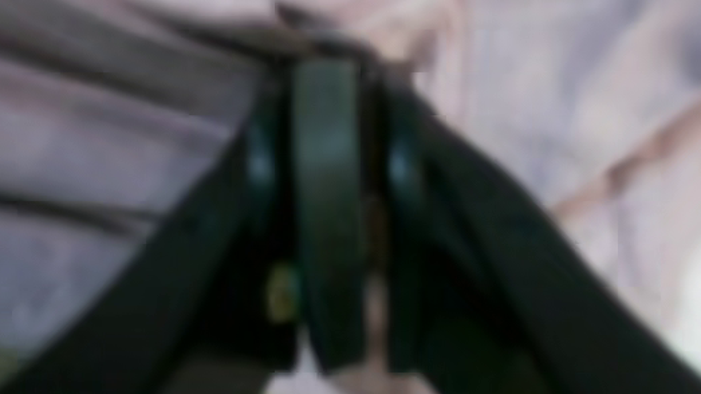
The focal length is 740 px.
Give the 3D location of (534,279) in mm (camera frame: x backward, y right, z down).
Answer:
(-75, 19, 8)

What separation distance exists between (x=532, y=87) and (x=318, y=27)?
0.037 metres

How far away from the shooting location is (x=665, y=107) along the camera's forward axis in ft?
0.391

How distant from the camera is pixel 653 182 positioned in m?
0.126

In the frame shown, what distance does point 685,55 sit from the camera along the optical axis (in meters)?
0.118

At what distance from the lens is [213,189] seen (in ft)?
0.305

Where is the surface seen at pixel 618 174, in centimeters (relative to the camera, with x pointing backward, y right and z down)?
(-12.4, 4.6, -0.4)

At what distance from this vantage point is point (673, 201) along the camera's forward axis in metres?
0.129

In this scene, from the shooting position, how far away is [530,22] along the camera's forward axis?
12.1 cm

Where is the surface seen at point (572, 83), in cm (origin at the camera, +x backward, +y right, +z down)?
(-12.0, 3.7, -1.9)

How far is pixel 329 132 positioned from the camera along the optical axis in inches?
3.59

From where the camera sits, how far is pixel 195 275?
7.8 cm

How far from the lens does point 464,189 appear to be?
0.292 ft
